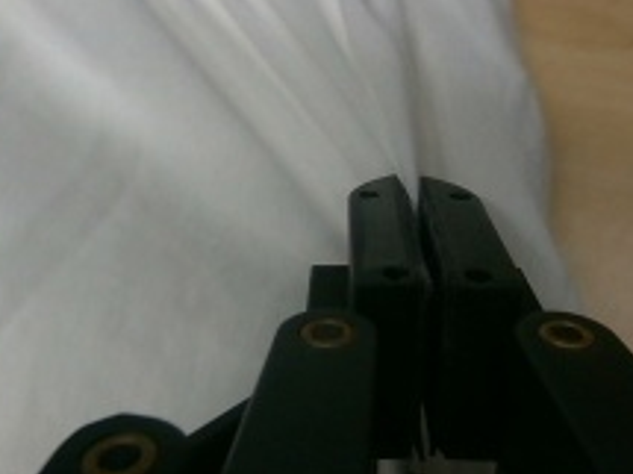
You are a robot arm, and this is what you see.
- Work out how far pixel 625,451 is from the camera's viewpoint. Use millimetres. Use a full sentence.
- The depth of pixel 625,451 is 54 millimeters.
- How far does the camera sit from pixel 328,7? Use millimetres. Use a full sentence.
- Pixel 328,7 has a depth from the camera of 133 millimeters.
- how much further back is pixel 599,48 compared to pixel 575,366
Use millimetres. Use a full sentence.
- The range offset of pixel 599,48 beyond pixel 575,366 is 63 millimeters.
